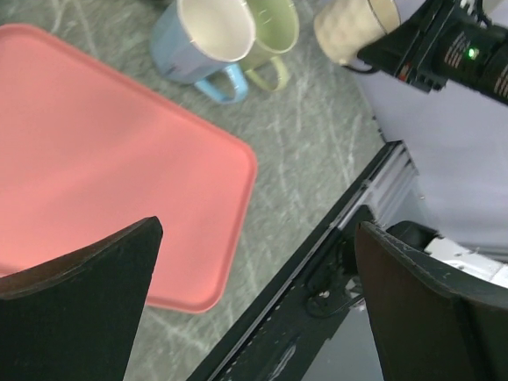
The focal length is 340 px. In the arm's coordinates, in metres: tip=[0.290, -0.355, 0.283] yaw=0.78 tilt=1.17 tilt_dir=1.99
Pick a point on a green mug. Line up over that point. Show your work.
Green mug: pixel (269, 3)
Going straight down, the gripper lands at: (101, 233)
Gap right in the image ≈ 0.151 m
Gap up in the image ≈ 0.288 m
Image right, in the arm's axes = (cos(yaw), sin(yaw)) = (cos(0.78), sin(0.78)) = (0.711, 0.703)
Image up, in the arm's axes = (-sin(yaw), cos(yaw)) = (-0.703, 0.711)
Move = gap right × image right + gap up × image up = 0.151 × (0.711, 0.703) + 0.288 × (-0.703, 0.711) = (-0.095, 0.311) m
New position = tip + move = (0.290, -0.355) + (-0.095, 0.311) = (0.195, -0.044) m
Distance to move = √((-0.095)² + 0.311²) = 0.325 m
Lined up before moving (within 0.02 m)? 0.325 ≥ 0.02, so no
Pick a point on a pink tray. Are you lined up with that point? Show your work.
Pink tray: pixel (94, 154)
Going straight down, the gripper lands at: (101, 233)
Gap right in the image ≈ -0.015 m
Gap up in the image ≈ 0.079 m
Image right, in the arm's axes = (cos(yaw), sin(yaw)) = (cos(0.78), sin(0.78)) = (0.711, 0.703)
Image up, in the arm's axes = (-sin(yaw), cos(yaw)) = (-0.703, 0.711)
Move = gap right × image right + gap up × image up = -0.015 × (0.711, 0.703) + 0.079 × (-0.703, 0.711) = (-0.066, 0.046) m
New position = tip + move = (0.290, -0.355) + (-0.066, 0.046) = (0.224, -0.309) m
Distance to move = √((-0.066)² + 0.046²) = 0.080 m
Lined up (within 0.02 m)? 0.080 ≥ 0.02, so no
